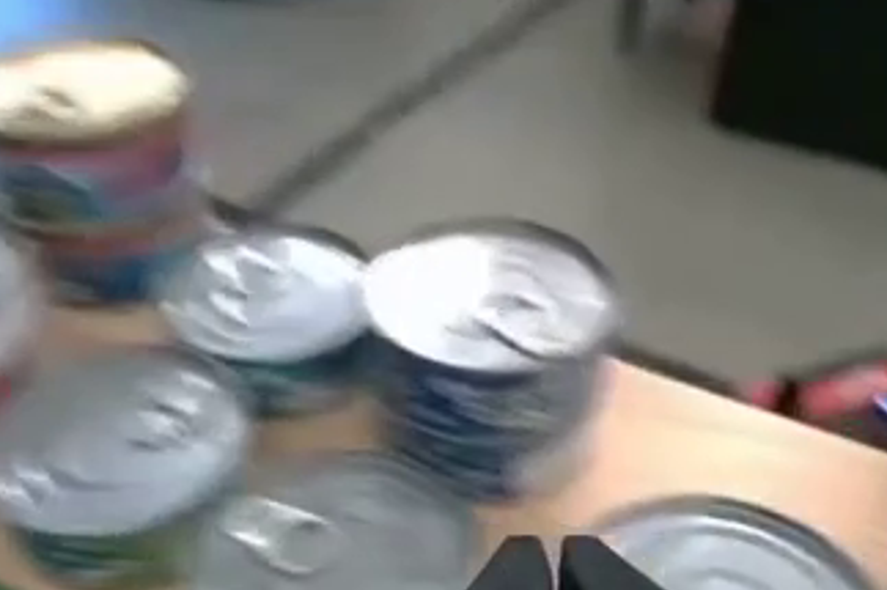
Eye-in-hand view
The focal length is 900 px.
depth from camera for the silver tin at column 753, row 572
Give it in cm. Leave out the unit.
22.4

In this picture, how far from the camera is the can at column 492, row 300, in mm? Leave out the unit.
290

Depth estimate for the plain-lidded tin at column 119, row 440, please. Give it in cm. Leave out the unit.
28.3

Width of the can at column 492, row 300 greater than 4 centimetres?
Yes

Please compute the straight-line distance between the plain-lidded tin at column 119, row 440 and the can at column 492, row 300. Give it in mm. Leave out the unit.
127

